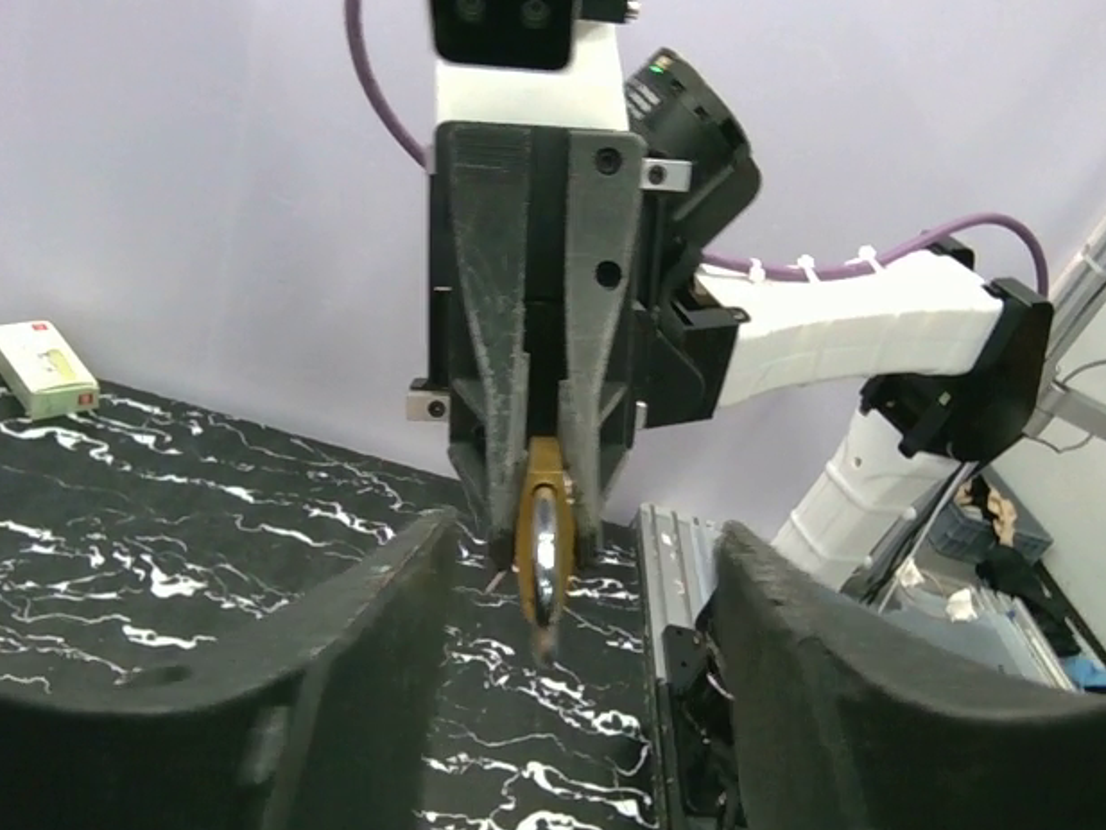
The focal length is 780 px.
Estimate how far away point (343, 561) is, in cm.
70.3
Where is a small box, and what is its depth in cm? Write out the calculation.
Location: (54, 386)
Edge pixels: (11, 388), (70, 347)
Span in pixels = √((70 - 11)² + (388 - 347)²) = 72 px
Actual span ≈ 6.3 cm
Depth = focal length · actual span / span in pixels = 780 · 6.3 / 72 = 68.2 cm
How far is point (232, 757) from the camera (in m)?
0.058
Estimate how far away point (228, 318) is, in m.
0.787
